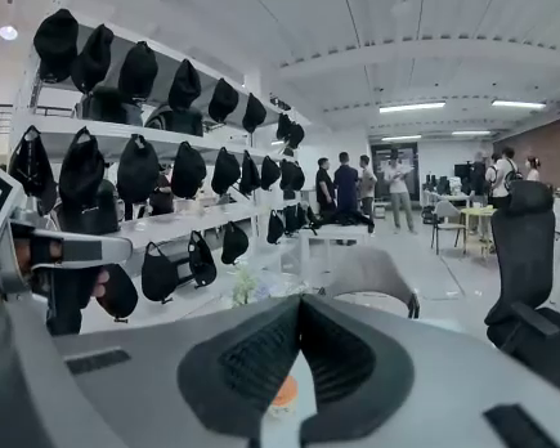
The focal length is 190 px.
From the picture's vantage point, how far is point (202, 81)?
975 millimetres

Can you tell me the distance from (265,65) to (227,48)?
2.066 feet

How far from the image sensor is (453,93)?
2387 mm

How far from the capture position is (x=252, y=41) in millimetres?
1753

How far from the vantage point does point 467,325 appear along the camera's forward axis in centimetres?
113.0

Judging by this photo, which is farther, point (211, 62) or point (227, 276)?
point (211, 62)

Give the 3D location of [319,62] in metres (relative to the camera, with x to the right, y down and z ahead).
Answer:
(0.501, -2.201, 2.089)

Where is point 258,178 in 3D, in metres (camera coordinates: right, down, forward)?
(-0.148, -0.300, 1.263)

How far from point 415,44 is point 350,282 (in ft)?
9.116

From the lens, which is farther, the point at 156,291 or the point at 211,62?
the point at 211,62

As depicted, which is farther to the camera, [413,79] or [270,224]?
[413,79]

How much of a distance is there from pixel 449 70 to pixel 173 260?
162.45 inches

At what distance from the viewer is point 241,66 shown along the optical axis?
2.022 m

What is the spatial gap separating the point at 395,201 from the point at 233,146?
12.716 ft

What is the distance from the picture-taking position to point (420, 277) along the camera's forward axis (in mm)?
2061

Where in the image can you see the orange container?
(283, 393)

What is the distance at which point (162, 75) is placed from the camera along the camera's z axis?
822 millimetres

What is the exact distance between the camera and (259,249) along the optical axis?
5.960 feet
